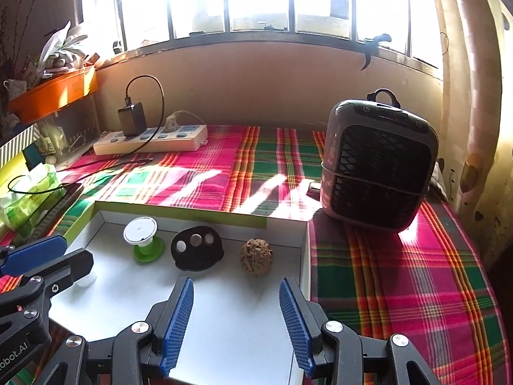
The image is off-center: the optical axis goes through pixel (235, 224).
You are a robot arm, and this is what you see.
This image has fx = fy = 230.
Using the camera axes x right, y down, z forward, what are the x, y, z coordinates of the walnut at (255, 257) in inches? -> 0.7, 1.1, 7.2
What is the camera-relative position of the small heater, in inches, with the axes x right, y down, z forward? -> 5.0, -2.6, 6.6
